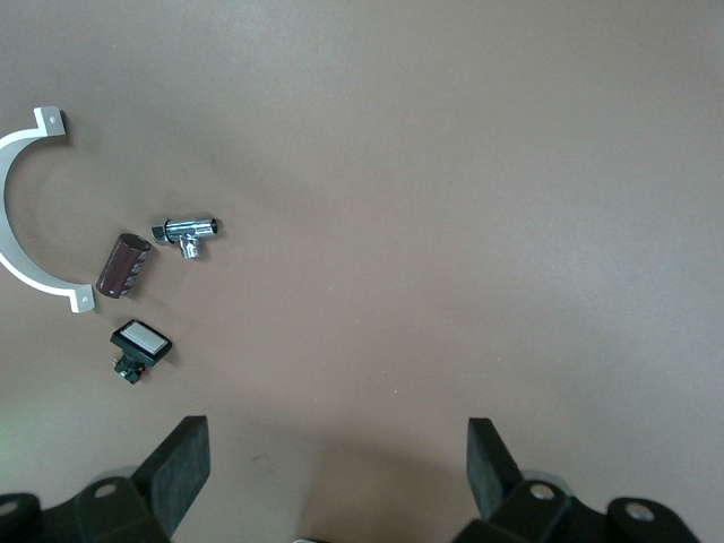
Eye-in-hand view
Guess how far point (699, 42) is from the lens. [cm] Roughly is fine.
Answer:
Approximately 36 cm.
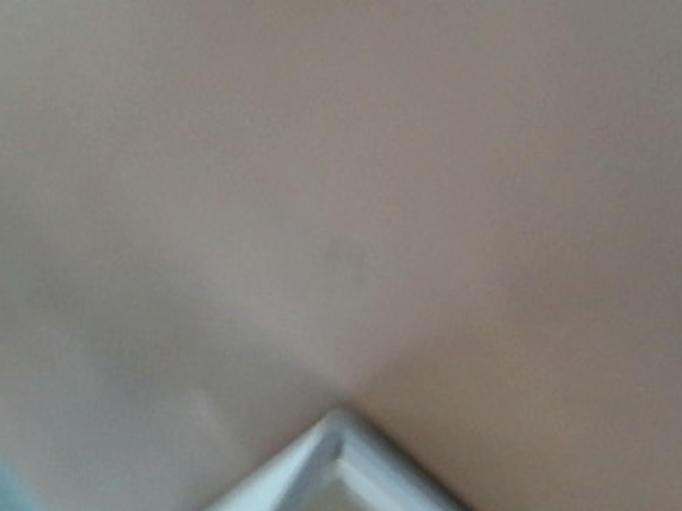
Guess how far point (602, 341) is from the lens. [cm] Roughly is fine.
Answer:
Approximately 36 cm.
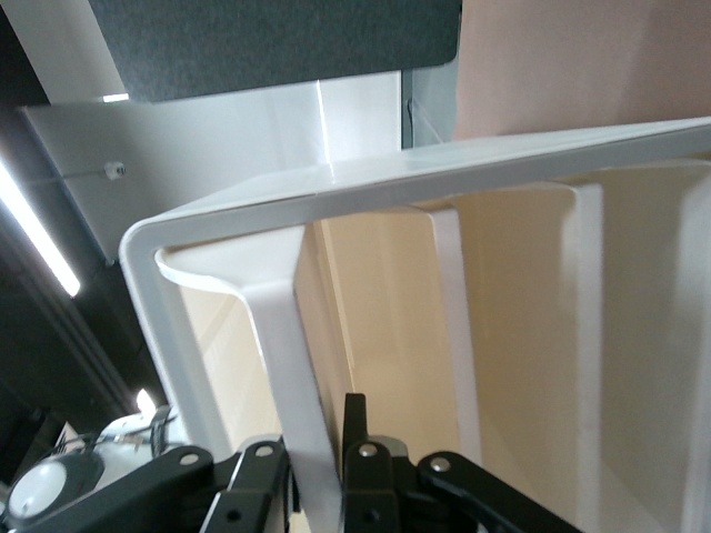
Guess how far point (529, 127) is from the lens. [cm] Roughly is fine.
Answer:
Approximately 43 cm.
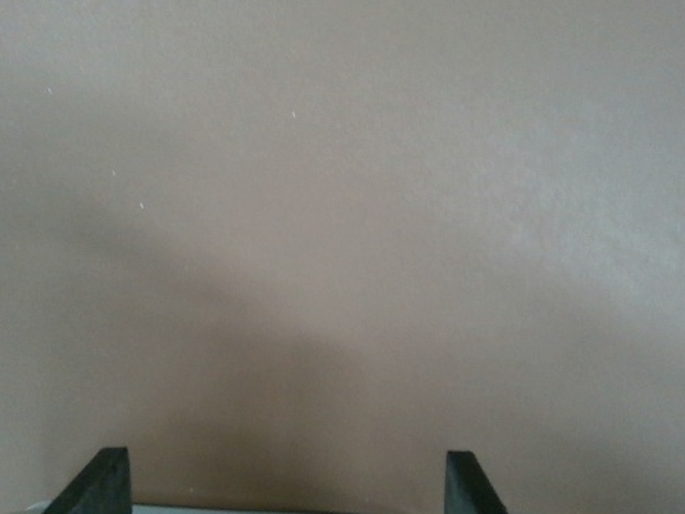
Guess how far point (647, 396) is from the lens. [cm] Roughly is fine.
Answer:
Approximately 37 cm.
